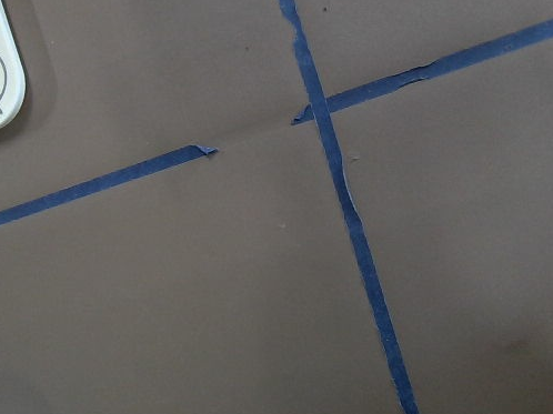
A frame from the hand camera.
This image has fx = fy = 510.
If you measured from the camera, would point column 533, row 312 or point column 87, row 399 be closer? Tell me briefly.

Looks like point column 533, row 312.

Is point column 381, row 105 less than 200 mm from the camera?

No.

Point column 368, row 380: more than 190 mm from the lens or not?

Yes.

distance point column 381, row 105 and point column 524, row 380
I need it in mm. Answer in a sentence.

My estimate is 184 mm.

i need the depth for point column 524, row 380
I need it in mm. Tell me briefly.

Around 311 mm.

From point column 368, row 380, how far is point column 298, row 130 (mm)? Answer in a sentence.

The distance is about 165 mm.

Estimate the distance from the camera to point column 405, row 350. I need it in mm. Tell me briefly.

325 mm or so.

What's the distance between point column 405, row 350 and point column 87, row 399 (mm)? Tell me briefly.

Roughly 232 mm.

